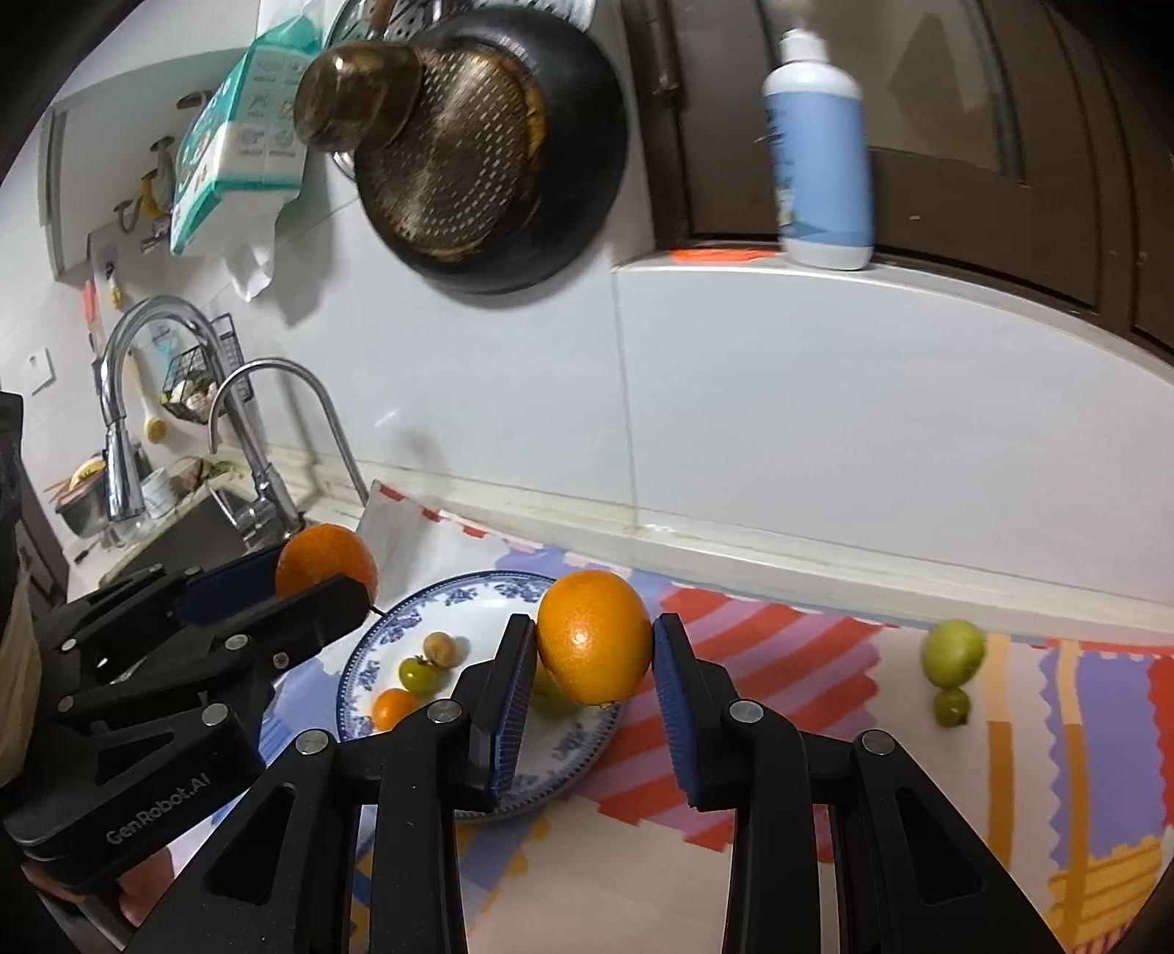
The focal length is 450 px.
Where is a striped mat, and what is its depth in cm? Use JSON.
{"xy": [808, 661], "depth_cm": 28.4}
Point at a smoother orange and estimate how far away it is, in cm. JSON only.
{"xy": [595, 637], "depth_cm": 10.8}
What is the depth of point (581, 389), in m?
0.322
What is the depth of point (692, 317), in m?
0.256
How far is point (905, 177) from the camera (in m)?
0.186
